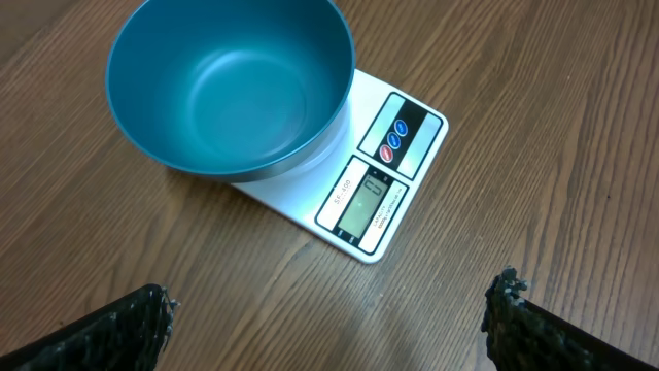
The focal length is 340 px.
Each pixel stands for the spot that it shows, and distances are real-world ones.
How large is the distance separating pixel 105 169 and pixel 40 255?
0.089 meters

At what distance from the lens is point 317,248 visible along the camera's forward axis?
0.284 m

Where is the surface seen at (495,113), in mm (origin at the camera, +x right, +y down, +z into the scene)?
(160, -70, 322)

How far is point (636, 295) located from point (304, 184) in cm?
28.4

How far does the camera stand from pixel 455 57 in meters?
0.343

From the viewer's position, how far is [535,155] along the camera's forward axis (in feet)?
1.010

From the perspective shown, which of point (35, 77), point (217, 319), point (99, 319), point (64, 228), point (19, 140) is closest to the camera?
point (99, 319)

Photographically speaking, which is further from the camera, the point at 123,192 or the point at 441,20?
the point at 441,20

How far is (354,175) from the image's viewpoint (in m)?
0.282

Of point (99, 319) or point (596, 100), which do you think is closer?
point (99, 319)

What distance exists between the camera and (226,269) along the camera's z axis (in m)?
0.281

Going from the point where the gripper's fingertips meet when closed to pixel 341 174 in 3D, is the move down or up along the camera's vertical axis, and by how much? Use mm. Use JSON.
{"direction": "up", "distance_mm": 44}

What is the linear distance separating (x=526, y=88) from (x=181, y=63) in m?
0.323

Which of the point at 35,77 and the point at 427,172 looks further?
the point at 35,77

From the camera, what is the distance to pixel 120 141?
0.320 metres

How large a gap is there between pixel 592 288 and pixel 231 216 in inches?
12.13

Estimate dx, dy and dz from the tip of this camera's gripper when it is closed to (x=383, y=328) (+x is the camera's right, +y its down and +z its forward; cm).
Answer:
(4.3, 7.8, 16.9)

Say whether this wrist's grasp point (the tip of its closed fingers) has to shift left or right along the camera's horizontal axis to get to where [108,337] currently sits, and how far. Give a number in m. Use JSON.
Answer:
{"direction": "left", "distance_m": 0.047}

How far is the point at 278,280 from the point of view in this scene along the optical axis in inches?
10.91

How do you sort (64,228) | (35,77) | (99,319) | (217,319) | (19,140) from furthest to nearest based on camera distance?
(35,77)
(19,140)
(64,228)
(217,319)
(99,319)

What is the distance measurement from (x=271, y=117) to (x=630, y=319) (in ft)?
1.085

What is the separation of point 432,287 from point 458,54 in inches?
9.26

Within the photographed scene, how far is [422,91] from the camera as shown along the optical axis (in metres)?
0.331

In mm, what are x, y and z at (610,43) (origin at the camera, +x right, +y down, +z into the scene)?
(291, -148, 344)

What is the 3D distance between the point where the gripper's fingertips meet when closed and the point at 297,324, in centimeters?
18.9

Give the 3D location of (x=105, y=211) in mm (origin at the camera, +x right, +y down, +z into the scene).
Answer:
(-203, 23, 298)

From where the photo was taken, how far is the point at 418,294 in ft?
0.891
